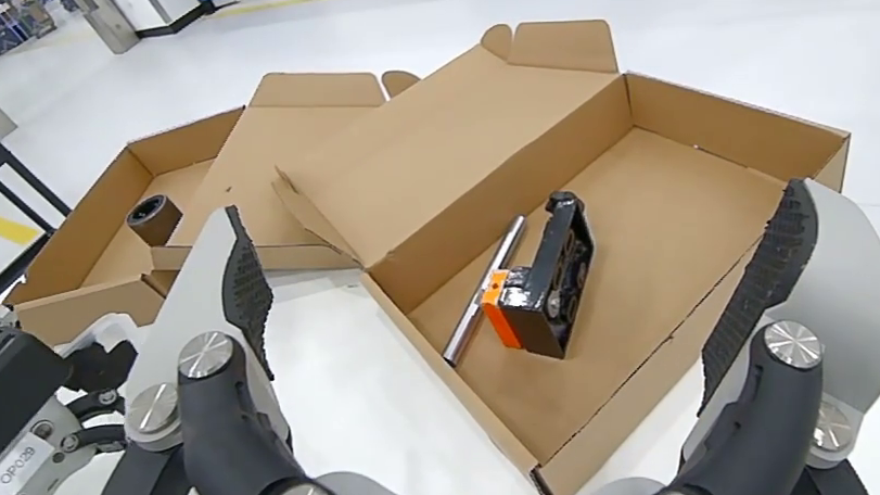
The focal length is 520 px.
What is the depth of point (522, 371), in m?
0.381
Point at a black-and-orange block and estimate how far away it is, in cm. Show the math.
Position in the image: (550, 278)
Edges: (517, 347), (561, 191)
Apparent size = √((561 − 517)² + (347 − 191)²) = 162 px
Actual size ≈ 12.4 cm
Depth = focal length × actual size ÷ apparent size = 520 × 12.4 ÷ 162 = 39.8 cm
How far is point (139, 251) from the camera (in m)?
0.660
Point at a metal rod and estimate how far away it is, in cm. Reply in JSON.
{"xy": [466, 327], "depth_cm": 41.6}
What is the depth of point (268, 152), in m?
0.646
